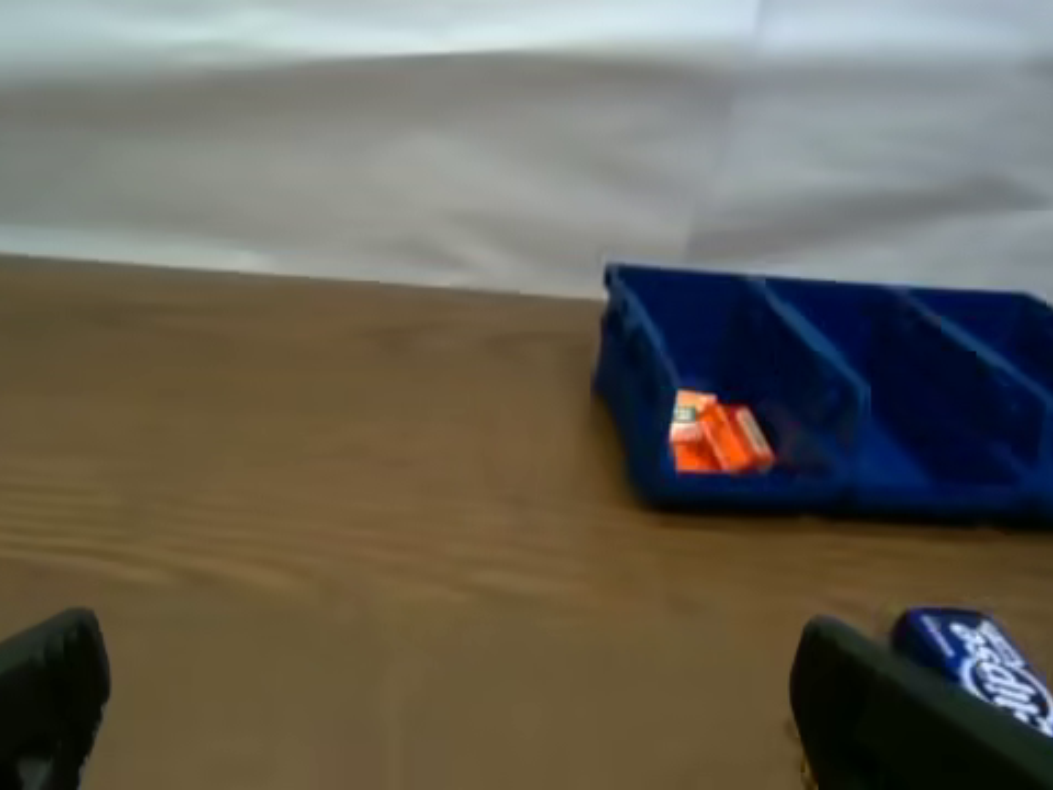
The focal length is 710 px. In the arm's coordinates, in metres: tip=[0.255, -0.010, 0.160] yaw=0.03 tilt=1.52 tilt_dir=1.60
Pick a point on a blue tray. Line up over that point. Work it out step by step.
Blue tray: at (948, 404)
Going straight down, the gripper lands: below the picture
Offset right in the picture: about 0.294 m
Offset up in the picture: about 0.311 m
Picture right, in the arm's axes = (cos(yaw), sin(yaw)) = (cos(0.03), sin(0.03)) = (1.000, 0.030)
Picture up, in the arm's axes = (-sin(yaw), cos(yaw)) = (-0.030, 1.000)
Move = offset right * picture right + offset up * picture up = 0.294 * (1.000, 0.030) + 0.311 * (-0.030, 1.000) = (0.285, 0.320) m
New position = tip + move = (0.255, -0.010) + (0.285, 0.320) = (0.540, 0.310) m
Distance to move = sqrt(0.285^2 + 0.320^2) = 0.429 m
Lined up before the move (within 0.02 m)? 0.429 >= 0.02, so no
